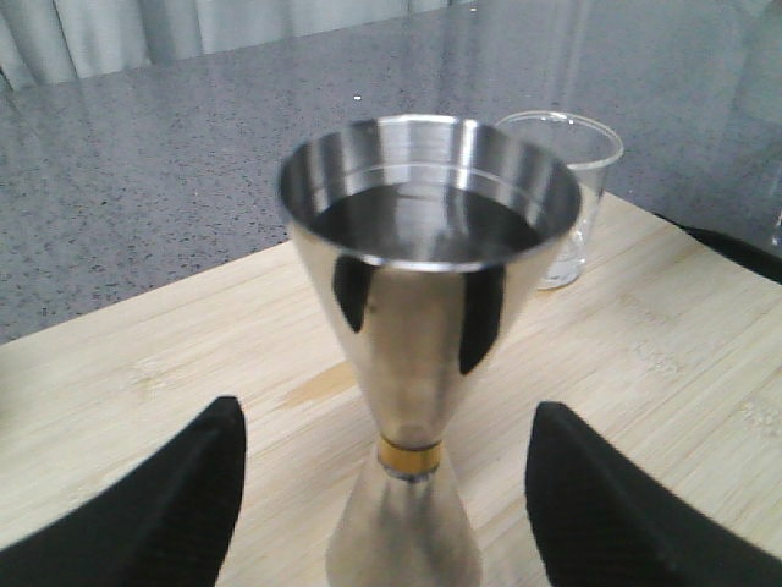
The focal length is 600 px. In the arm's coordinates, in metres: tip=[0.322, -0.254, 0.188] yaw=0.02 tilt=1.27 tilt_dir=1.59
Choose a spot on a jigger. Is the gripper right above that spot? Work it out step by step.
Jigger: pixel (428, 220)
Spot straight below the gripper: (389, 440)
Offset right in the image ≈ 0.005 m
Offset up in the image ≈ 0.024 m
Image right, in the arm's axes = (cos(yaw), sin(yaw)) = (cos(0.02), sin(0.02)) = (1.000, 0.020)
Image up, in the arm's axes = (-sin(yaw), cos(yaw)) = (-0.020, 1.000)
Move = offset right × image right + offset up × image up = 0.005 × (1.000, 0.020) + 0.024 × (-0.020, 1.000) = (0.005, 0.024) m
Goal = tip + move = (0.322, -0.254) + (0.005, 0.024) = (0.327, -0.230) m
Distance to move = √(0.005² + 0.024²) = 0.025 m
Lined up (within 0.02 m)? 0.025 ≥ 0.02, so no
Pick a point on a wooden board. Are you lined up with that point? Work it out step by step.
Wooden board: pixel (661, 345)
Spot straight below the gripper: (389, 440)
Offset right in the image ≈ 0.106 m
Offset up in the image ≈ 0.093 m
Image right, in the arm's axes = (cos(yaw), sin(yaw)) = (cos(0.02), sin(0.02)) = (1.000, 0.020)
Image up, in the arm's axes = (-sin(yaw), cos(yaw)) = (-0.020, 1.000)
Move = offset right × image right + offset up × image up = 0.106 × (1.000, 0.020) + 0.093 × (-0.020, 1.000) = (0.104, 0.095) m
Goal = tip + move = (0.322, -0.254) + (0.104, 0.095) = (0.426, -0.159) m
Distance to move = √(0.104² + 0.095²) = 0.141 m
Lined up (within 0.02 m)? 0.141 ≥ 0.02, so no
